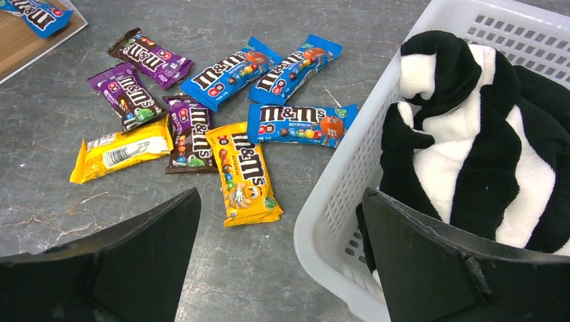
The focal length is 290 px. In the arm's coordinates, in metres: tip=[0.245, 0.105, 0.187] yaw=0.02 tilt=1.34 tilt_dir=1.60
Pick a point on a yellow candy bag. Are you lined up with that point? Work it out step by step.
Yellow candy bag: at (252, 206)
Spot straight below the gripper: (291, 250)
Offset right in the picture: about -0.040 m
Offset up in the picture: about 0.042 m
Picture right, in the arm's axes = (cos(yaw), sin(yaw)) = (cos(0.02), sin(0.02)) = (1.000, 0.020)
Picture up, in the arm's axes = (-sin(yaw), cos(yaw)) = (-0.020, 1.000)
Move = offset right * picture right + offset up * picture up = -0.040 * (1.000, 0.020) + 0.042 * (-0.020, 1.000) = (-0.041, 0.041) m
Target = tip + move = (0.245, 0.105) + (-0.041, 0.041) = (0.204, 0.146) m
Distance to move = sqrt((-0.041)^2 + 0.041^2) = 0.058 m
Lined up (within 0.02 m)? 0.058 >= 0.02, so no
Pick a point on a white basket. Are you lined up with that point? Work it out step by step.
White basket: at (525, 30)
Spot straight below the gripper: (291, 250)
Offset right in the picture: about 0.253 m
Offset up in the picture: about 0.207 m
Picture right, in the arm's axes = (cos(yaw), sin(yaw)) = (cos(0.02), sin(0.02)) = (1.000, 0.020)
Picture up, in the arm's axes = (-sin(yaw), cos(yaw)) = (-0.020, 1.000)
Move = offset right * picture right + offset up * picture up = 0.253 * (1.000, 0.020) + 0.207 * (-0.020, 1.000) = (0.249, 0.212) m
Target = tip + move = (0.245, 0.105) + (0.249, 0.212) = (0.494, 0.317) m
Distance to move = sqrt(0.249^2 + 0.212^2) = 0.327 m
Lined up (within 0.02 m)? 0.327 >= 0.02, so no
